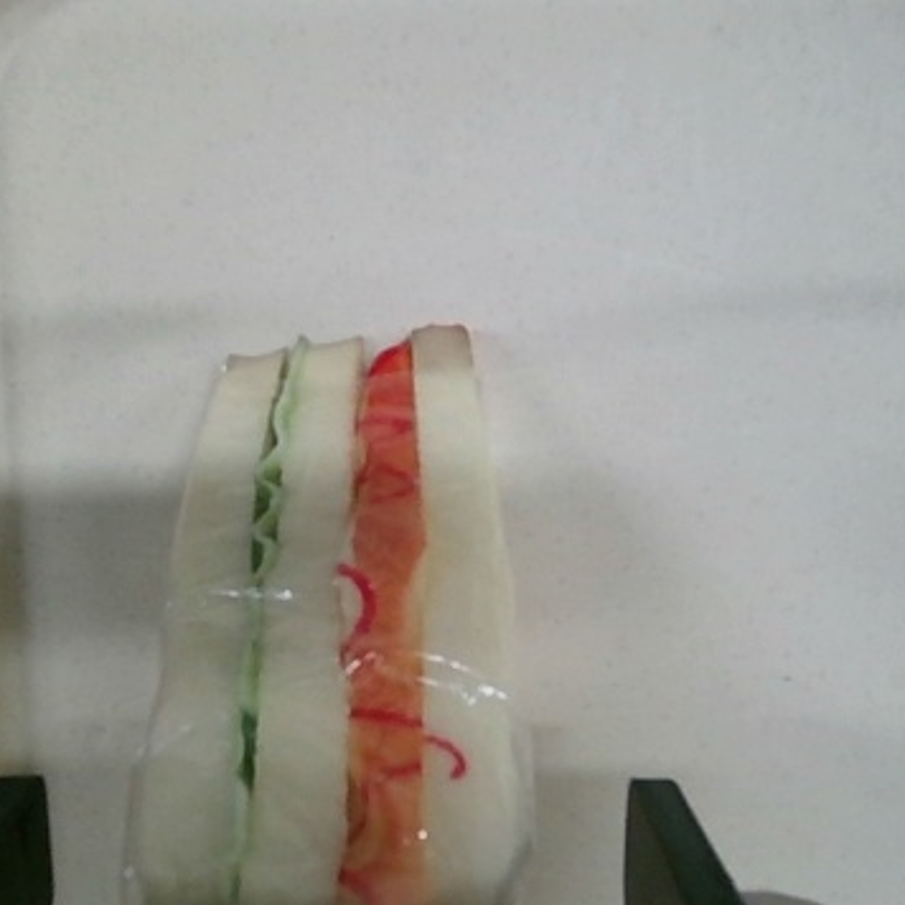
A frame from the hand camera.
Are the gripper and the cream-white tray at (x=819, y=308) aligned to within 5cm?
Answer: No
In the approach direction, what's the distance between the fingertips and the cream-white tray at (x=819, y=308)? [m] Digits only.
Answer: 0.039
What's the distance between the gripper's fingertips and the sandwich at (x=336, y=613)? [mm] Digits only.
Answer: 37
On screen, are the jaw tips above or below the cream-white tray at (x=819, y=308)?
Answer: Below
